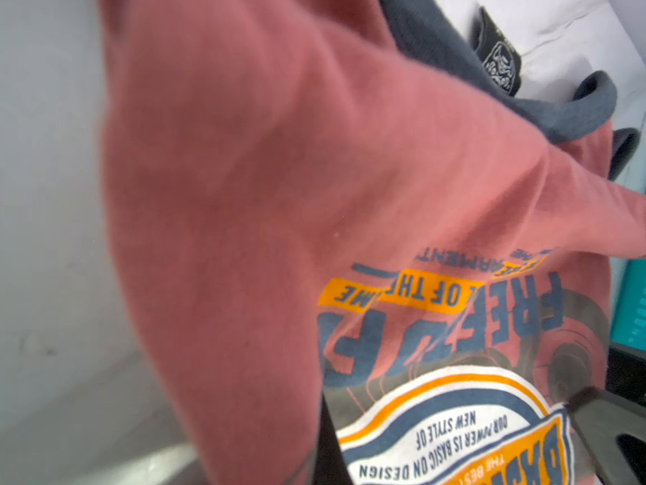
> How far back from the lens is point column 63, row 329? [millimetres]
around 55 millimeters
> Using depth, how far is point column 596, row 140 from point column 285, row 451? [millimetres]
around 214 millimeters
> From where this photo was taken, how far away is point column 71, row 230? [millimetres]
around 53 millimeters
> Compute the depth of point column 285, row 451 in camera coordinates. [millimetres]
around 64 millimeters
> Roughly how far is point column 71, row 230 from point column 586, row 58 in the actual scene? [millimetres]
around 246 millimeters
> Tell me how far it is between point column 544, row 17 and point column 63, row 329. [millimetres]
around 214 millimeters
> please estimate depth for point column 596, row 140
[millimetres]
around 171 millimeters
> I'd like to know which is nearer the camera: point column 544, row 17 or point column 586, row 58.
point column 544, row 17
